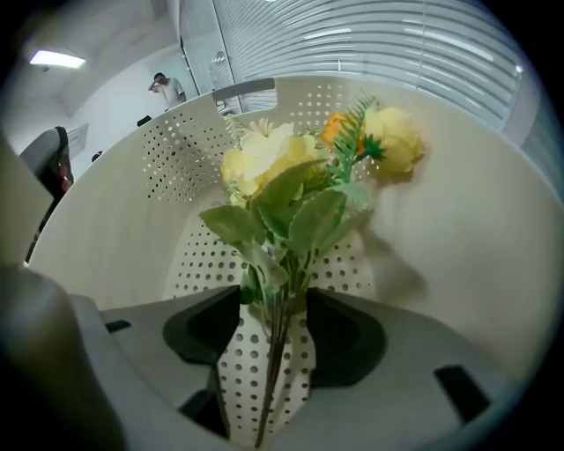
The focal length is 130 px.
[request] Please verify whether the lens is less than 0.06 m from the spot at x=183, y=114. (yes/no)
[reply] No
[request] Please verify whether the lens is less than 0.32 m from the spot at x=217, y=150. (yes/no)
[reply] Yes
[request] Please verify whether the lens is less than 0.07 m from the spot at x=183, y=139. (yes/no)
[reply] No
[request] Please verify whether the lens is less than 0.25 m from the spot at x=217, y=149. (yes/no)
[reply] Yes
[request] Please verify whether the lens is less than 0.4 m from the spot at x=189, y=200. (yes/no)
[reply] Yes
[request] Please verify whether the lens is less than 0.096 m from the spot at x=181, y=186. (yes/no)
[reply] No
